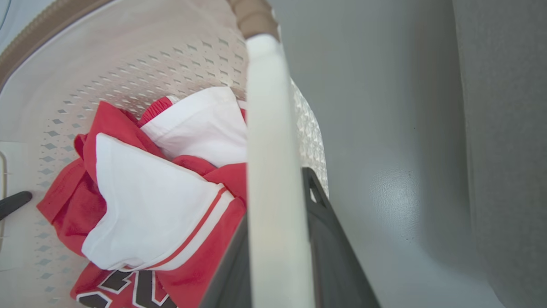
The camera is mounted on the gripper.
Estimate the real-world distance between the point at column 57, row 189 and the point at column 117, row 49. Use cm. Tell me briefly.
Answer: 14.5 cm
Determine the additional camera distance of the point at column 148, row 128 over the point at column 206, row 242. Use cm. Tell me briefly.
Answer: Something like 2.9 cm.
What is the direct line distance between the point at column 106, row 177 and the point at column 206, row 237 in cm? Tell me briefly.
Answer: Roughly 9.4 cm in a straight line.
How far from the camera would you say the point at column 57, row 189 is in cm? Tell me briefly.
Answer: It's about 20.9 cm away.
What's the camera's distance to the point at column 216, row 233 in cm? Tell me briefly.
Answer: It's roughly 17.0 cm from the lens.
